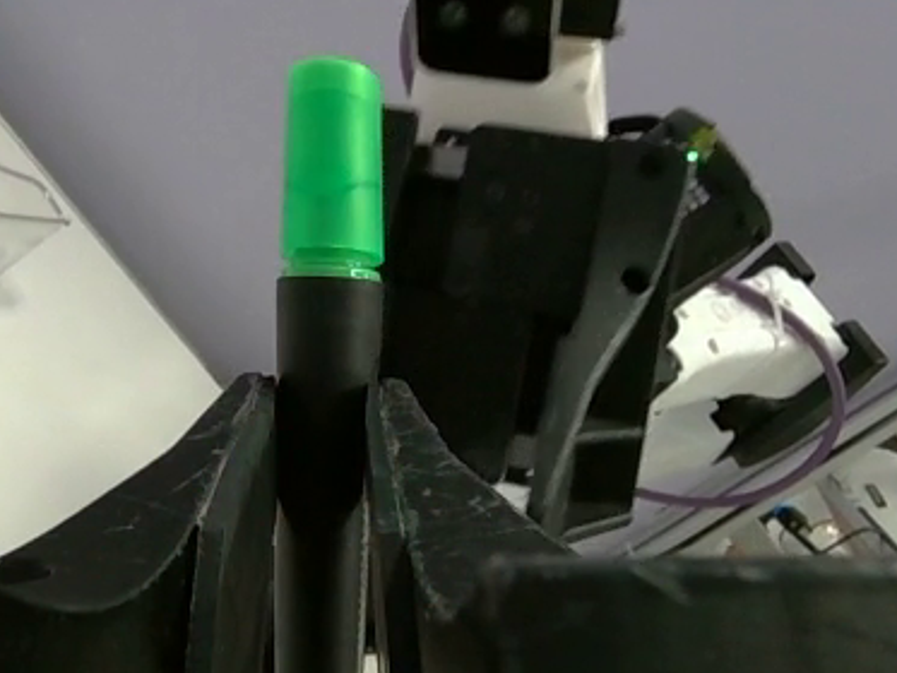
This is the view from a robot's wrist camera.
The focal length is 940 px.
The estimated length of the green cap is three centimetres.
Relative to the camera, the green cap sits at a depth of fourteen centimetres.
